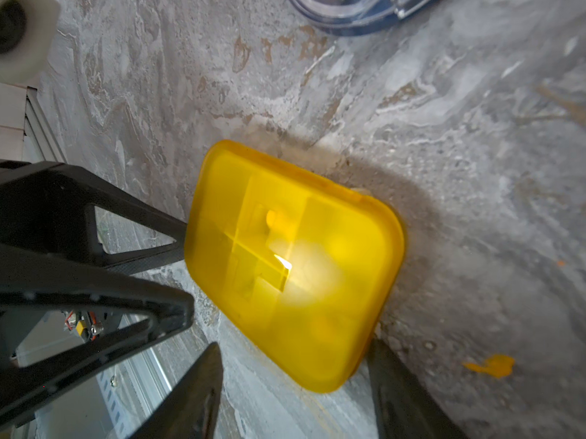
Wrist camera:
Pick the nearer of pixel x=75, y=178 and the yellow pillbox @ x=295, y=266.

It looks like the yellow pillbox @ x=295, y=266 is nearer.

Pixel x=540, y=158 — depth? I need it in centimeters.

Its depth is about 6.7 centimeters.

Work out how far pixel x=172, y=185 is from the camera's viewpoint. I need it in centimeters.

Its depth is about 17.3 centimeters.

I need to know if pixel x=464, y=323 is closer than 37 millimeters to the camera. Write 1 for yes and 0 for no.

0

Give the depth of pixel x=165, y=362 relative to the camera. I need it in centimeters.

About 19.2 centimeters from the camera.

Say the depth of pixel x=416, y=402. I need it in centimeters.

6.4 centimeters or so.

